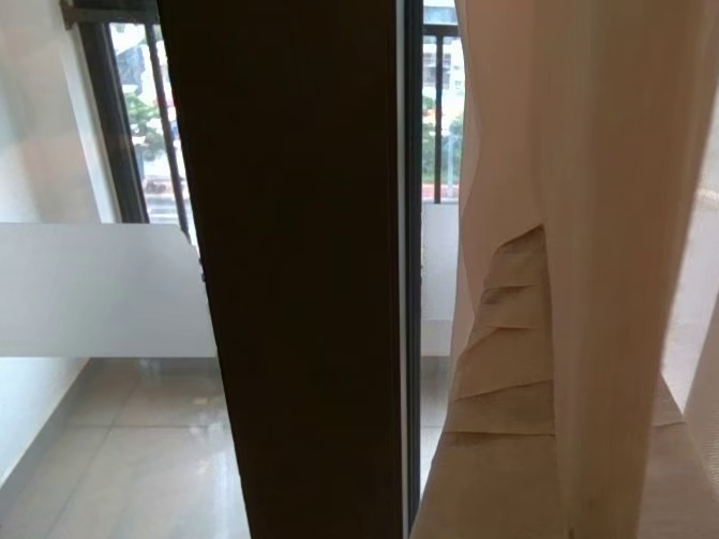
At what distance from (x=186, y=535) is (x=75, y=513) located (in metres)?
0.284

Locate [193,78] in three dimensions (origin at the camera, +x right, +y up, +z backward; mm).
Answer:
(-70, 83, -324)

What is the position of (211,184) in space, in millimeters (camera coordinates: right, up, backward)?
(-66, 39, -344)

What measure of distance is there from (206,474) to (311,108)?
1696mm

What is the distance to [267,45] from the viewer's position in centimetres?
31.7

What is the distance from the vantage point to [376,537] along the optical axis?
0.451 meters

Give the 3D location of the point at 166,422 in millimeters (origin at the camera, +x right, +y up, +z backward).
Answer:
(-514, -426, -2041)

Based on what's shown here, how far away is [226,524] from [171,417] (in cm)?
42.6

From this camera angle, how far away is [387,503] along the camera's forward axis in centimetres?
43.9

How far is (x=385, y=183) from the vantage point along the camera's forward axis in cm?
34.2

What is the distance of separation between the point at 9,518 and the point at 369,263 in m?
1.750

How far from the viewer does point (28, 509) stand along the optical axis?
181.9cm

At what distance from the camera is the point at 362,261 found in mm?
361

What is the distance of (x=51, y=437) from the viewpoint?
198.5 cm

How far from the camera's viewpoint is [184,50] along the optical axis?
319 mm

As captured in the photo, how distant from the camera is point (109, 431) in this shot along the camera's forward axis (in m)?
2.023
